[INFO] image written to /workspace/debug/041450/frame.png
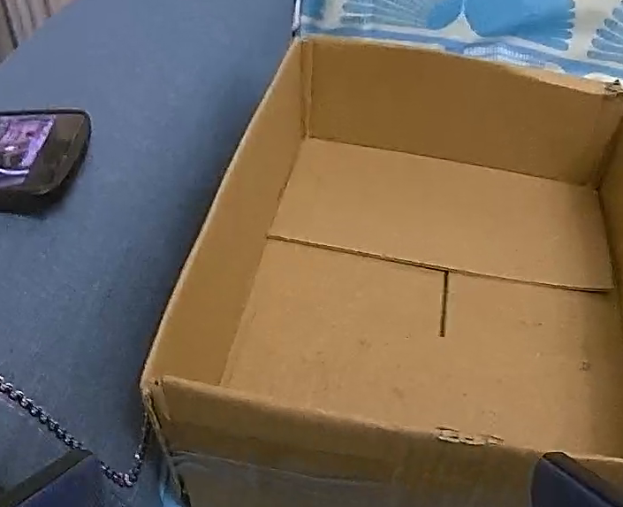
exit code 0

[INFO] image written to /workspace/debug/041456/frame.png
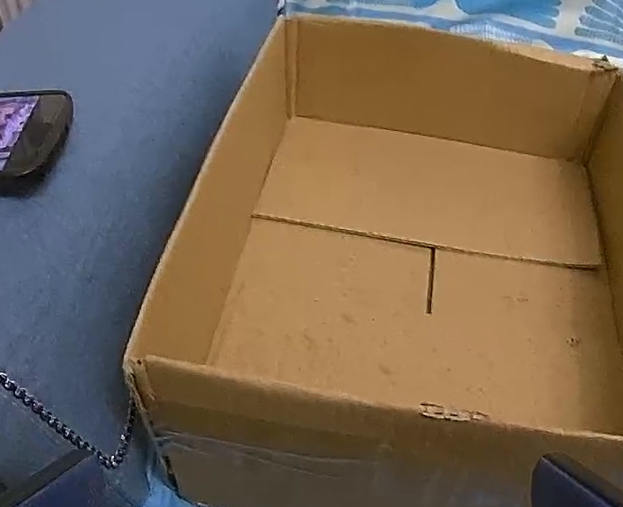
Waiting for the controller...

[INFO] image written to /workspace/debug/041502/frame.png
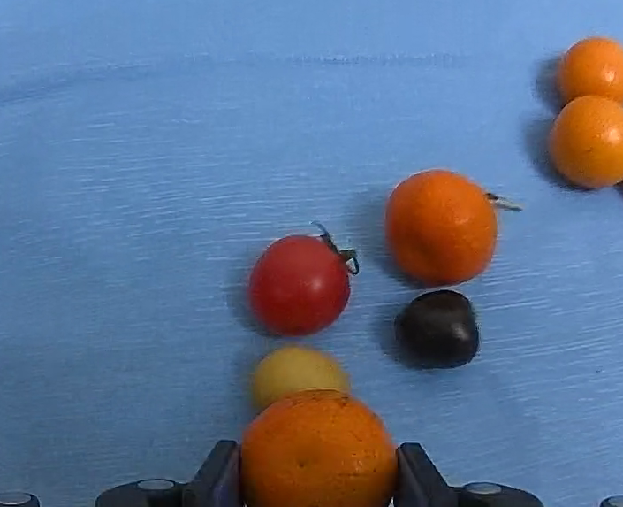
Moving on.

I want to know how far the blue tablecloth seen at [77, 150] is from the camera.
Around 23.7 centimetres.
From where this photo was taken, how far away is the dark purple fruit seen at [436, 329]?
Roughly 19.8 centimetres from the viewpoint.
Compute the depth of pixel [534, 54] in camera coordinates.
Pixel [534, 54] sits about 28.4 centimetres away.
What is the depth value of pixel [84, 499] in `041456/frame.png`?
12.2 centimetres from the camera.
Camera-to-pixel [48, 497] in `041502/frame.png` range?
Depth: 17.6 centimetres.
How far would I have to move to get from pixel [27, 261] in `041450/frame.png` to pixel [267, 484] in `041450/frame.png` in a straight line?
They're about 16.3 centimetres apart.
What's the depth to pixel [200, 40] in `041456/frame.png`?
Approximately 48.6 centimetres.
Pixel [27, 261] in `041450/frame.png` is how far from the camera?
About 30.7 centimetres.
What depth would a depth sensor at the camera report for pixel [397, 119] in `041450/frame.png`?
About 54.1 centimetres from the camera.
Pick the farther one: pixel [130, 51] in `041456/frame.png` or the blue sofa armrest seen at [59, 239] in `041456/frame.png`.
Looks like pixel [130, 51] in `041456/frame.png`.
